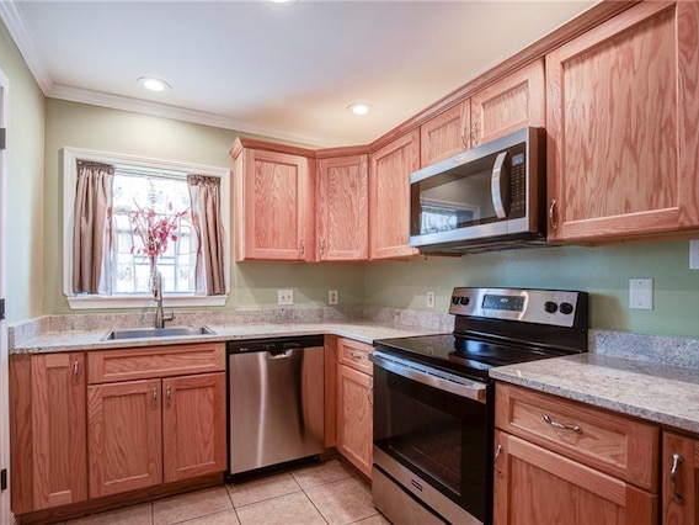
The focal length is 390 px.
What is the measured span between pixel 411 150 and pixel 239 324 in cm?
172

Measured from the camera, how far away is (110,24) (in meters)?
1.84

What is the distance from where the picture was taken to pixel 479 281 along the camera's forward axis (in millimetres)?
2288

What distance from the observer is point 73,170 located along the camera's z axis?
8.05 feet

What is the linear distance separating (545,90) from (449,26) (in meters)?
0.59

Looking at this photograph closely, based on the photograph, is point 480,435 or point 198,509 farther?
point 198,509

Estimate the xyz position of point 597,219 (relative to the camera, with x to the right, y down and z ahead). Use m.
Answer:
(0.90, -0.16, 1.43)

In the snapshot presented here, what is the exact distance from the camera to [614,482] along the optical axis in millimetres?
1079

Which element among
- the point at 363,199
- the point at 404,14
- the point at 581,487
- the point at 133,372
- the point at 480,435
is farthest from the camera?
the point at 363,199

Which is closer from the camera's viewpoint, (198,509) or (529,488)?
(529,488)

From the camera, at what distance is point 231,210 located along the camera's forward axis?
9.61 feet

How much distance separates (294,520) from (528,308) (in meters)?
1.58

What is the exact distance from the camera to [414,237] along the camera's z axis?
220cm

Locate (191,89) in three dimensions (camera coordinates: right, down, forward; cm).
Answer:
(-101, -110, 245)

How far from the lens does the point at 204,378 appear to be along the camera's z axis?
7.35 feet

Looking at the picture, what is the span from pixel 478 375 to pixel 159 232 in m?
2.23

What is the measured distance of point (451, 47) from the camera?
2.02 metres

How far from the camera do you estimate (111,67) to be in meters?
2.19

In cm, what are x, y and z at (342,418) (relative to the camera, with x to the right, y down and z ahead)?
(-4, 99, 248)

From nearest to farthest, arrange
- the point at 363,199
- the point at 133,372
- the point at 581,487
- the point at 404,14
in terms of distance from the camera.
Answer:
1. the point at 581,487
2. the point at 404,14
3. the point at 133,372
4. the point at 363,199

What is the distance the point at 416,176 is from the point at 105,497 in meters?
2.43

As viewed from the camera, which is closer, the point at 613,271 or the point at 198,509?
the point at 613,271

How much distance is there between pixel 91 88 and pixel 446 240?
239cm
